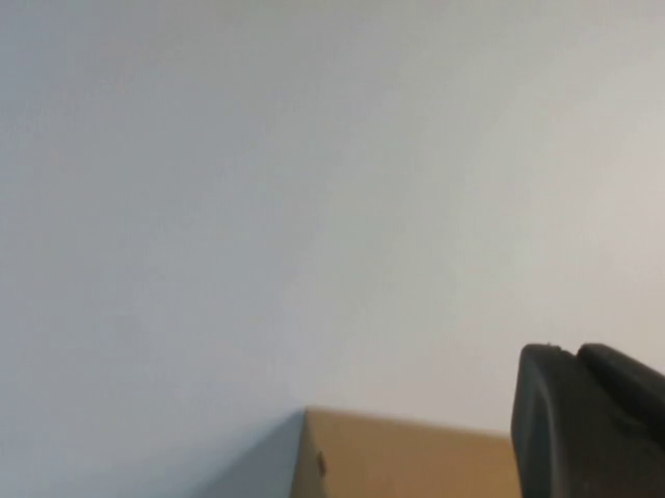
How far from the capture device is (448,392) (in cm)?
52.7

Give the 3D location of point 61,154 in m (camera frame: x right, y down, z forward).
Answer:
(-0.177, -0.069, 0.425)

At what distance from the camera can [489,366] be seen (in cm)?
53.2

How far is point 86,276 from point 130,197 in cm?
6.3

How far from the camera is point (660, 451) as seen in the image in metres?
0.081

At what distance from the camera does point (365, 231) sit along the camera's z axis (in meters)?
0.482

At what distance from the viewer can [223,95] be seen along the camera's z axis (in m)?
0.441

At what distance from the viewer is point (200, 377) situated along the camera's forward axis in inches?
18.74

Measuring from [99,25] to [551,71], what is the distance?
33.3cm

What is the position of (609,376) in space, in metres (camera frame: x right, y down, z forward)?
(0.045, 0.019, 0.100)

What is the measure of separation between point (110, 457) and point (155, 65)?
286mm

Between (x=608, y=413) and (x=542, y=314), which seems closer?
(x=608, y=413)

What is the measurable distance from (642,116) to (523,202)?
0.406ft

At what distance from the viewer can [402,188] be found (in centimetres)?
48.3

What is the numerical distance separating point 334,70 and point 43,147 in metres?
0.206

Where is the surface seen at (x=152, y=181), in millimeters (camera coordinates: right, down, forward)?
(-121, -53, 440)

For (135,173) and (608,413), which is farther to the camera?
(135,173)

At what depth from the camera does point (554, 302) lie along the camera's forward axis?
1.747 ft

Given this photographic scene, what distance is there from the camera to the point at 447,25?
468 mm

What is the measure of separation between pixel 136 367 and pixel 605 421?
0.420 metres
